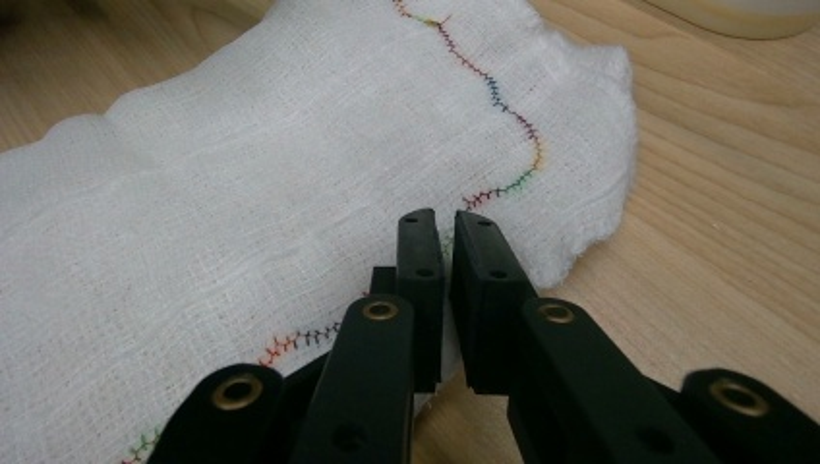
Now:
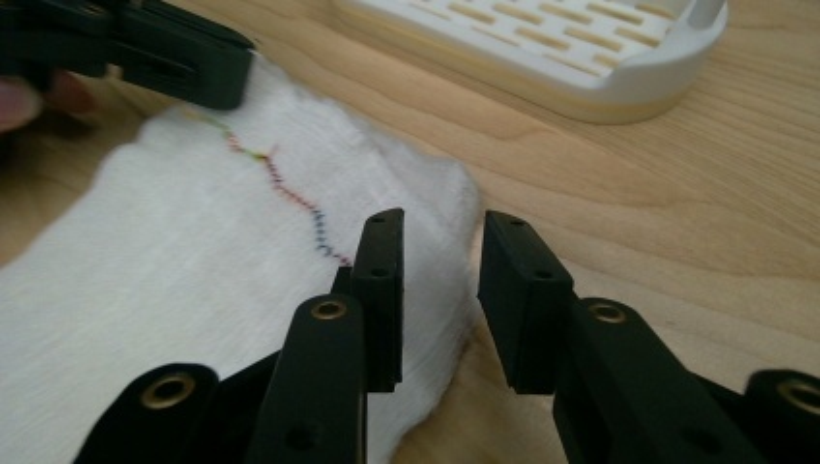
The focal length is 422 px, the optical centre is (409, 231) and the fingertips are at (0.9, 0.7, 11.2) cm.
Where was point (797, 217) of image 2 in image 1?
out of view
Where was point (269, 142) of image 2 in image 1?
[441, 11]
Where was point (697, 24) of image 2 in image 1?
out of view
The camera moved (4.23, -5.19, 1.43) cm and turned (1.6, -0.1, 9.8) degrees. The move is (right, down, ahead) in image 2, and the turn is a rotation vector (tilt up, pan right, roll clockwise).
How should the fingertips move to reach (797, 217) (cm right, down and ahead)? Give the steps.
In image 1: out of view, so can't triangulate
Estimated depth: about 12.4 cm
Right of the camera = (x - centre x) * depth / focal length = (797 - 409) * 12.4 / 422 = 11.4 cm
Down from the camera = (y - centre y) * depth / focal length = (217 - 231) * 12.4 / 422 = -0.4 cm
Offset = (right, down, depth) - fingertips = (11.4, -0.4, 12.4) - (0.9, 0.7, 11.2) = (10.5, -1.1, 1.2) cm
Would the fingertips close on that exact spot? no
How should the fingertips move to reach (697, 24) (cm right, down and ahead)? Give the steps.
In image 1: out of view, so can't triangulate
Estimated depth: about 13.0 cm
Right of the camera: about 9.0 cm
Down from the camera: about -6.5 cm
Offset = (right, down, depth) - fingertips = (9.0, -6.5, 13.0) - (0.9, 0.7, 11.2) = (8.1, -7.2, 1.8) cm
Would the fingertips close on that exact spot? no
